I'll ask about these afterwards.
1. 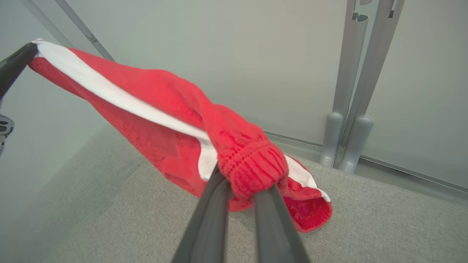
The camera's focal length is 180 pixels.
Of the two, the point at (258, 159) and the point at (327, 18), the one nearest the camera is the point at (258, 159).
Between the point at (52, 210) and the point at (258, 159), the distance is 50 cm.
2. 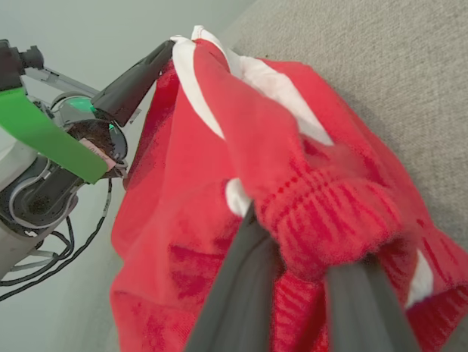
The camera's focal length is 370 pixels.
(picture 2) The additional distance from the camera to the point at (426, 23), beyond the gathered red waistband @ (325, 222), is 7 cm.
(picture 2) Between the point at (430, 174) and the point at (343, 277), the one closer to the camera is the point at (343, 277).
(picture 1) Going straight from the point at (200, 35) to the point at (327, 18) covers 30 cm.
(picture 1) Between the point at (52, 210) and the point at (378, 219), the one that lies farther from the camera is the point at (52, 210).
